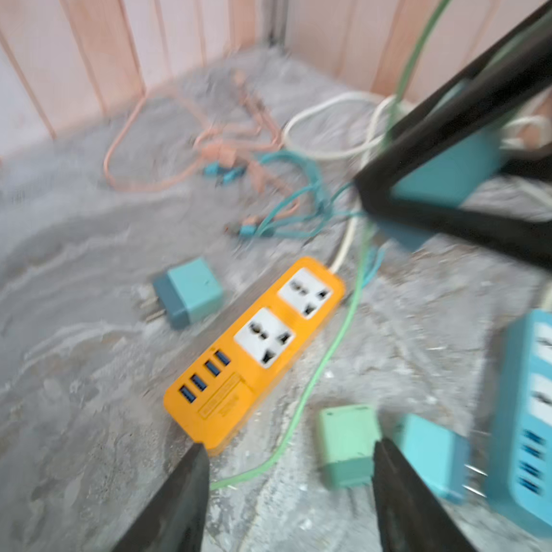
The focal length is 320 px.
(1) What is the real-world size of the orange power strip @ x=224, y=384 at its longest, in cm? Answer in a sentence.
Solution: The real-world length of the orange power strip @ x=224, y=384 comes to approximately 15.1 cm.
